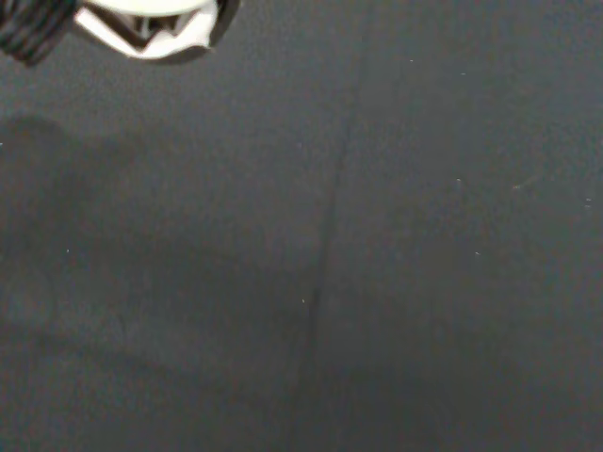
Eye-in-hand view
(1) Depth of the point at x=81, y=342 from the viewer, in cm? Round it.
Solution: Around 26 centimetres.
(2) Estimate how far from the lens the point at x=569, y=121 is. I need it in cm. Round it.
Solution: I'd say 42 centimetres.
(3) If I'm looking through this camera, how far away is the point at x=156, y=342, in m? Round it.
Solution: The point at x=156, y=342 sits about 0.27 metres away.
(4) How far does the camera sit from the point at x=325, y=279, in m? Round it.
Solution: Roughly 0.31 metres.
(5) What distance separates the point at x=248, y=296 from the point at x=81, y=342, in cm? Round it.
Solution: About 8 centimetres apart.
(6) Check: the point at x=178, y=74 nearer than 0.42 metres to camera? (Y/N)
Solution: Y.
